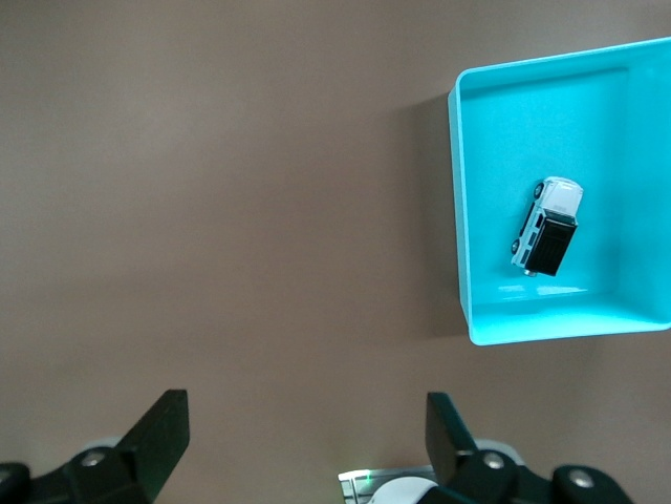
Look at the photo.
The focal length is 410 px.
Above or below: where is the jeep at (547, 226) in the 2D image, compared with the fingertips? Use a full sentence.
In the 2D image, the jeep at (547, 226) is above the fingertips.
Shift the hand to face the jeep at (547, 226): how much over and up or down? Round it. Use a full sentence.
To center the jeep at (547, 226) on the tool axis, the gripper moves 28 cm to the right and 5 cm up.
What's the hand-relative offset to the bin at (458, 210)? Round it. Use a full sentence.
Relative to the jaws and in their own frame, the bin at (458, 210) is 17 cm to the right, 7 cm up and 36 cm forward.
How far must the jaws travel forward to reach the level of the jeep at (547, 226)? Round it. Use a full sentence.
Projected onto the approach axis, the distance from the fingertips to the jeep at (547, 226) comes to 35 cm.
